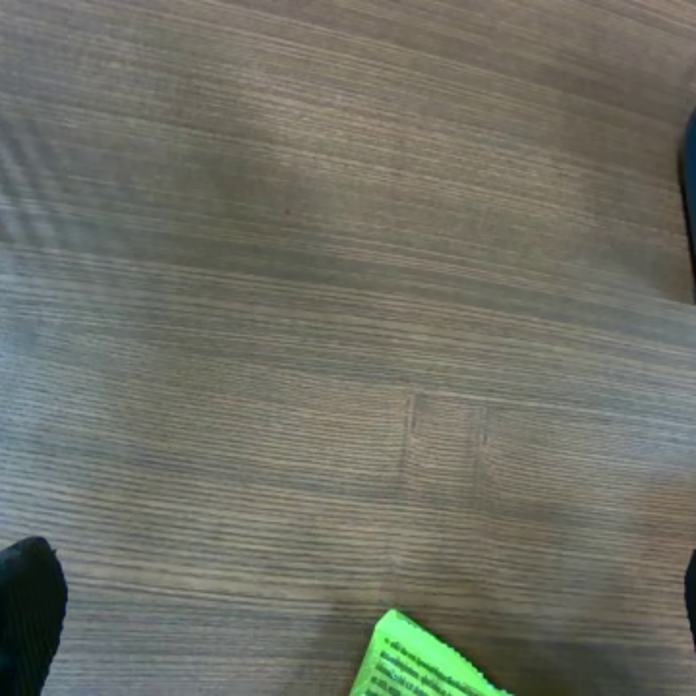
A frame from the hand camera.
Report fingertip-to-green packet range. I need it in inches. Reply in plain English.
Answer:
The gap is 7.6in.
